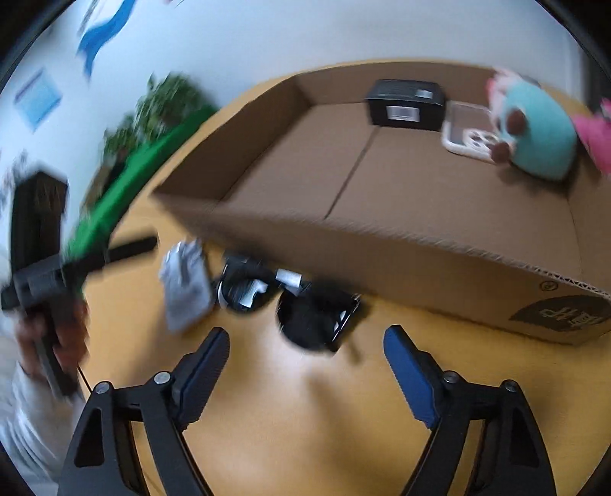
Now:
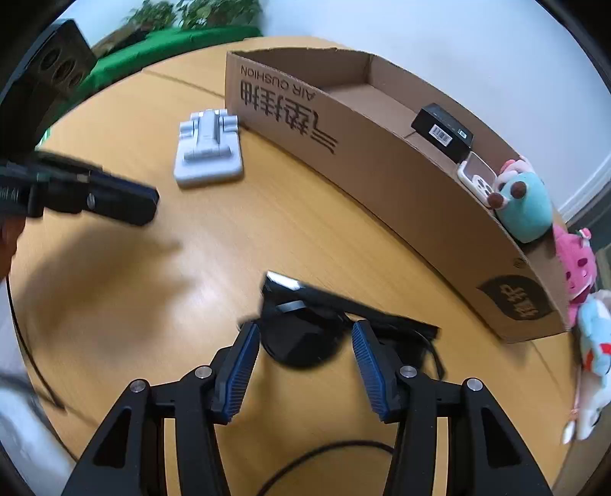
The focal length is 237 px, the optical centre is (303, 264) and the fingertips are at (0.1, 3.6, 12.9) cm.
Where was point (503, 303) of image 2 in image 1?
[553, 323]
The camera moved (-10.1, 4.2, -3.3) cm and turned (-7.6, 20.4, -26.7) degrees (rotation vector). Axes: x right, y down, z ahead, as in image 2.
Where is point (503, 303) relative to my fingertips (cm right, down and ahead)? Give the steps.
In image 1: (553, 323)
Lens distortion: too large to triangulate
Estimated depth: about 15.9 cm
Right of the camera: about 18.7 cm
Down from the camera: about 3.6 cm
From the fingertips = (right, down, depth) - fingertips = (18.7, 3.6, 15.9) - (0.1, 3.6, 12.9) = (18.6, 0.0, 3.0) cm
Is that point where the fingertips would close? no
